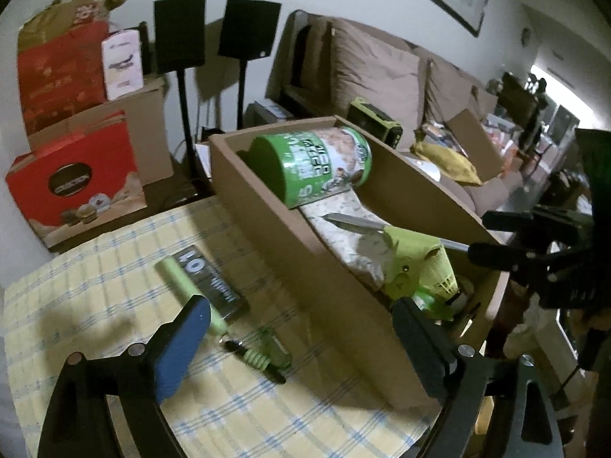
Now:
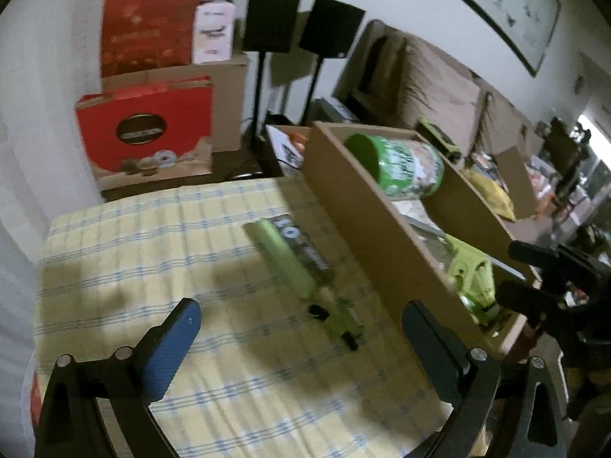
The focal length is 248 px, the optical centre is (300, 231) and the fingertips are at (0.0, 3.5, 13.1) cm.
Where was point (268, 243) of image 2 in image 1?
[175, 281]
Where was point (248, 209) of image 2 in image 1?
[159, 246]
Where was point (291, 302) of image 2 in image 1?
[207, 340]
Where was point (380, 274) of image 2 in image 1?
[303, 291]
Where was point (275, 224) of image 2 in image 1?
[180, 259]
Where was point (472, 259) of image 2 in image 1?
[419, 249]
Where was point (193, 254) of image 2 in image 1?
[113, 305]
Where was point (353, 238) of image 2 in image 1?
[270, 254]
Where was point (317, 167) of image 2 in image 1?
[223, 184]
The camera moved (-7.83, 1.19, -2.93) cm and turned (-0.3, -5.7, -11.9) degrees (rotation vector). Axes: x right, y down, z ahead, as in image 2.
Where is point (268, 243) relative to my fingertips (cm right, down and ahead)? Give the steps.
In image 1: (175, 281)
Lens distortion: too large to triangulate
Estimated depth ~ 26.7 cm
Right of the camera ~ -3.6 cm
Down from the camera ~ 1.3 cm
Offset = (right, down, depth) - fingertips = (-3.6, 1.3, 26.7) - (0.0, 3.5, 13.1) = (-3.6, -2.2, 13.6) cm
Between the fingers? no
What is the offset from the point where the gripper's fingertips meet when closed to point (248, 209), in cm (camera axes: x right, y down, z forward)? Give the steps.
In image 1: (159, 246)
Lens distortion: too large to triangulate
Estimated depth ~ 31.4 cm
Right of the camera ~ -6.8 cm
Down from the camera ~ -2.9 cm
Offset = (right, down, depth) - fingertips = (-6.8, -2.9, 31.4) - (0.0, 3.5, 13.1) = (-6.8, -6.4, 18.3) cm
Between the fingers? no
